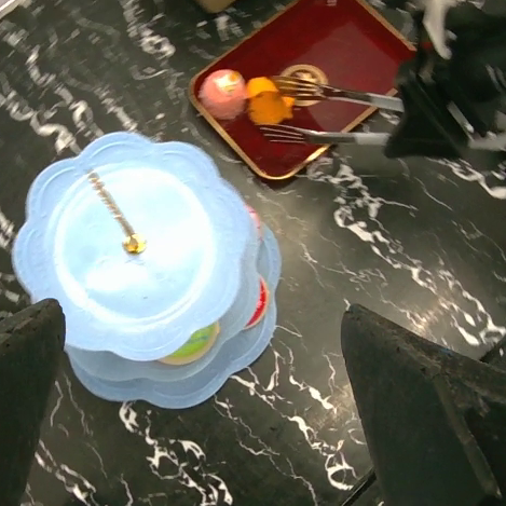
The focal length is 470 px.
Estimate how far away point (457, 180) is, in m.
0.529
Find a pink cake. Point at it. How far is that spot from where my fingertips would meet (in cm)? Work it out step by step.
Where the fingertips would meet: at (200, 307), depth ≈ 14.9 cm
Pink cake: at (221, 95), depth ≈ 53.2 cm
Ahead = object depth − fingertip depth = 53.2 − 14.9 = 38.3 cm
Right of the fingertips ≈ 1.8 cm
Down from the fingertips ≈ -19.6 cm
Distance = √(ahead² + right² + down²) = √(38.3² + 1.8² + (-19.6)²) = 43.1 cm
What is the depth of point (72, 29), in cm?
60.0
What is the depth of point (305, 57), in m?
0.569
